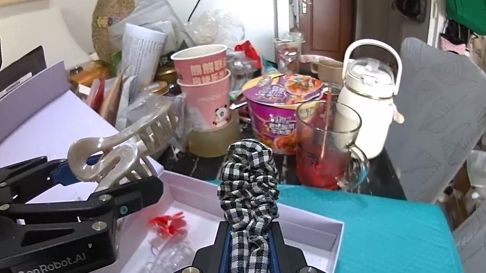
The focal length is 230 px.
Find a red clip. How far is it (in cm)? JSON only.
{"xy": [166, 222], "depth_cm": 25.2}
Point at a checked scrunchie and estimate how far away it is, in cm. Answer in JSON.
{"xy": [248, 189], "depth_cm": 12.0}
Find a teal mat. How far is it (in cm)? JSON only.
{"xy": [396, 241], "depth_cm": 22.8}
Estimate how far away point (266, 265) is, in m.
0.097
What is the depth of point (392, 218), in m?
0.252
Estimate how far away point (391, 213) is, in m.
0.257
